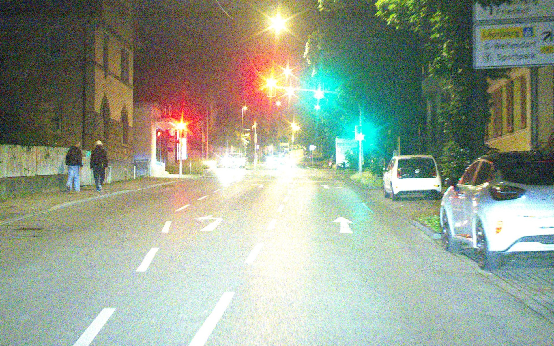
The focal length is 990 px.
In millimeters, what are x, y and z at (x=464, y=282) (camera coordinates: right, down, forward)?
(2297, 1359, 11983)

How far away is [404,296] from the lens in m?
10.9

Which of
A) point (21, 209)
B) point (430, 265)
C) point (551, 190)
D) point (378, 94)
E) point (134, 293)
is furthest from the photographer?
point (378, 94)

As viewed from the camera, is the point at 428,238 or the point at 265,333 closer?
the point at 265,333

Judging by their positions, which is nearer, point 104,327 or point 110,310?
point 104,327

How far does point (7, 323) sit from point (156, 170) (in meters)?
47.3

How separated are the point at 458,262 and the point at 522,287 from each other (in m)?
2.62

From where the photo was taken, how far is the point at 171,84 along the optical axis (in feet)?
216

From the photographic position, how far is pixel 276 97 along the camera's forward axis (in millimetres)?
59451

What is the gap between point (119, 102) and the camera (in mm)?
44161

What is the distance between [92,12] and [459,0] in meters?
25.8

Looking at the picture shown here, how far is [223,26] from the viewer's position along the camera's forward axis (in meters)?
70.3

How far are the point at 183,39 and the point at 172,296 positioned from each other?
5499 centimetres

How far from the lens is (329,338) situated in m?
8.33

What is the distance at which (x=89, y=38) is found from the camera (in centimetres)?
4118

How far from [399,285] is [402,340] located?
11.4 feet

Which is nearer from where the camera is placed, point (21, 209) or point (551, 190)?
point (551, 190)

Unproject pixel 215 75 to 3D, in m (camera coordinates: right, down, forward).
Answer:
(-3.95, -6.22, 65.81)

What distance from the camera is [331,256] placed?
15.0m

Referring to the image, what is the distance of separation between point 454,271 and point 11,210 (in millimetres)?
14149

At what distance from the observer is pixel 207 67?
64.9m

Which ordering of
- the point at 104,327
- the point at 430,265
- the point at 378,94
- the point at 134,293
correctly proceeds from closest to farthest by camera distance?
the point at 104,327
the point at 134,293
the point at 430,265
the point at 378,94

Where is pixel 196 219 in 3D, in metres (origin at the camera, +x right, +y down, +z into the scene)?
(-1.81, 1.15, 22.80)
